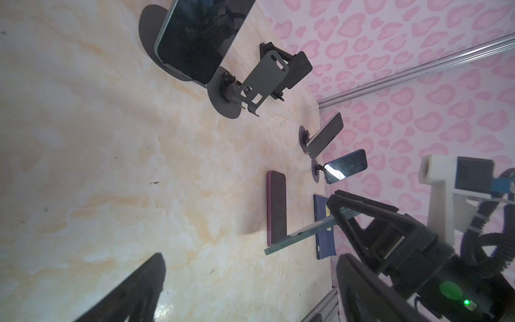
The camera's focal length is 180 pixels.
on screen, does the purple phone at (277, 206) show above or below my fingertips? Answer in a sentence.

In the picture, the purple phone at (277, 206) is above the fingertips.

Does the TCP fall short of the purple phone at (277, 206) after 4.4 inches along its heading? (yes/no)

Yes

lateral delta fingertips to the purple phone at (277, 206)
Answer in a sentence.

The side-to-side move that centers the gripper on the purple phone at (277, 206) is 6.0 centimeters to the right.

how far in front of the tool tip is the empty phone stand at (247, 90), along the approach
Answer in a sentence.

The gripper's remaining advance to be level with the empty phone stand at (247, 90) is 20.4 centimeters.

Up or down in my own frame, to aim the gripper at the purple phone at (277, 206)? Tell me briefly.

Shift down.

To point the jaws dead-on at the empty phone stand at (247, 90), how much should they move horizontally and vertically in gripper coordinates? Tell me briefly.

You'd move 0.2 centimeters to the left and 5.7 centimeters up.

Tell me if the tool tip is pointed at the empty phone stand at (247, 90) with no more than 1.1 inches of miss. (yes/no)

No

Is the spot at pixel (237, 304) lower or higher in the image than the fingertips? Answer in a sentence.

The spot at pixel (237, 304) is lower in the image.

